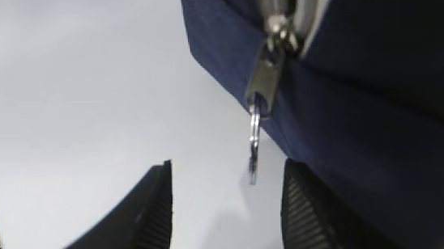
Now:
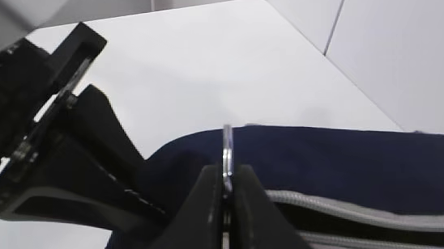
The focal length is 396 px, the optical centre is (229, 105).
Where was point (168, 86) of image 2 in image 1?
out of view
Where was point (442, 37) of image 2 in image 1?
out of view
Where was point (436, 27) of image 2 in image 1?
out of view
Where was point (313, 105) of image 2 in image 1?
out of view
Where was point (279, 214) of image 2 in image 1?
on the gripper
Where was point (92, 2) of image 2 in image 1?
out of view
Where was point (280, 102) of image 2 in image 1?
out of view
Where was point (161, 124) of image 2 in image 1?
out of view
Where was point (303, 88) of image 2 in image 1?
out of view
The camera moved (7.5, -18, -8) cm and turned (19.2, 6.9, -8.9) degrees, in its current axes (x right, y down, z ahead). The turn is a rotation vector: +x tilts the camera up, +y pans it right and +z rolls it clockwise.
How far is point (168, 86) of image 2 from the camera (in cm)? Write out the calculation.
Same point in image 1: out of view, so can't triangulate
Depth ≈ 58.5 cm
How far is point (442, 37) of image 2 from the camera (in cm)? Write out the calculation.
Same point in image 1: out of view, so can't triangulate
Depth ≈ 45.8 cm
